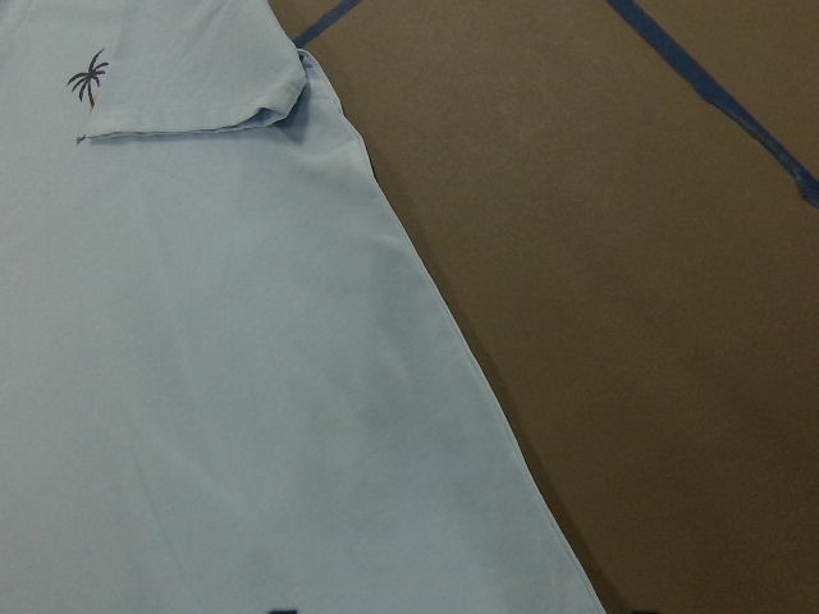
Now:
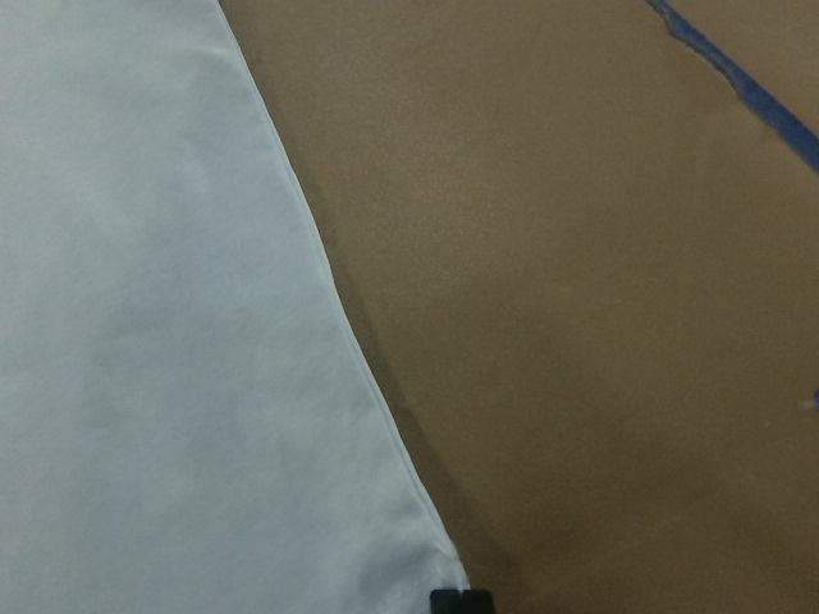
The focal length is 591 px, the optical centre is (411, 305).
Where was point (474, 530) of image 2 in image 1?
out of view
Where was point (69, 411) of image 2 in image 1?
[343, 565]
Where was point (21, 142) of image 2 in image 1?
[246, 328]
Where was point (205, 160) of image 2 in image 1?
[399, 346]
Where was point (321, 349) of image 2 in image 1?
[524, 521]
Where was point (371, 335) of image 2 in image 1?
[561, 508]
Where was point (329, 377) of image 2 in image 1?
[533, 545]
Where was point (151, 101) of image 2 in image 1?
[342, 288]
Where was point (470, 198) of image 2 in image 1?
[627, 383]
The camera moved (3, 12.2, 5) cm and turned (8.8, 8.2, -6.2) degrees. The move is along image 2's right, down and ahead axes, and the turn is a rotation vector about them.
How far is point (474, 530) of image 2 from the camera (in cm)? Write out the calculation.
Match in image 1: out of view, so can't triangulate
Depth ~ 16.7 cm
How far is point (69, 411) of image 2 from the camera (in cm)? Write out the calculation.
Match in image 1: (343, 565)
Lens distortion: small
Corrected for the turn = (343, 565) rotated by (-8.8, -8.2, 6.2) degrees = (209, 678)
Disparity in y = 678 - 411 = 267 px
Pixels from centre = 678 - 305 = 373 px
Depth = (focal length * move down - pixels from centre * move ahead) / disparity = (591 * 12.2 - 373 * 5) / 267 = (7210.2 - 1865) / 267 = 5345.2 / 267 = 20.0 cm
